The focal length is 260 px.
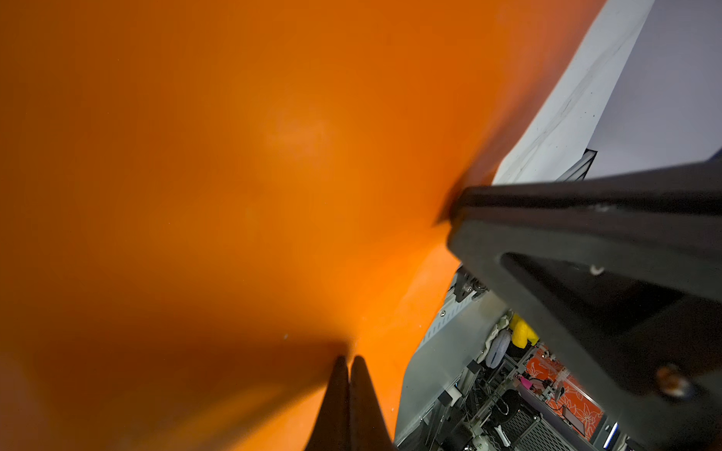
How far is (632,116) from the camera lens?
0.454 meters

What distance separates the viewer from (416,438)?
2.525 feet

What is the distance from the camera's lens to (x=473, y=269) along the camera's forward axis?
0.087m

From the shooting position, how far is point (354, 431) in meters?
0.064

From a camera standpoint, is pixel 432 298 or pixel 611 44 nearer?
pixel 432 298

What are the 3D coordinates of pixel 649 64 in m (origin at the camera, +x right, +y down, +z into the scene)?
(0.434, -0.226, 0.404)

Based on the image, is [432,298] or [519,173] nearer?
[432,298]

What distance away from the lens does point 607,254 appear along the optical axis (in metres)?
0.064

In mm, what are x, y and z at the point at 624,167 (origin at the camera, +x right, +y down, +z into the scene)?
(496, -102, 506)

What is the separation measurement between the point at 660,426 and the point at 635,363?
0.014m

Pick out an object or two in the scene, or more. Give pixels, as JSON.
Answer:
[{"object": "paper", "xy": [228, 197]}]

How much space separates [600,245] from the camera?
0.064 metres

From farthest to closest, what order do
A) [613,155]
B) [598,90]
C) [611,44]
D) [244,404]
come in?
1. [613,155]
2. [598,90]
3. [611,44]
4. [244,404]

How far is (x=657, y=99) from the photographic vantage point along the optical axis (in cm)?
42.1

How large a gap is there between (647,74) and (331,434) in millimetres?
624

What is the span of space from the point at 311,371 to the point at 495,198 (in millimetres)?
80

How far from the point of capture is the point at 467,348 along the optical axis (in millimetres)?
638

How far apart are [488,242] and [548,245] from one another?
0.014 metres
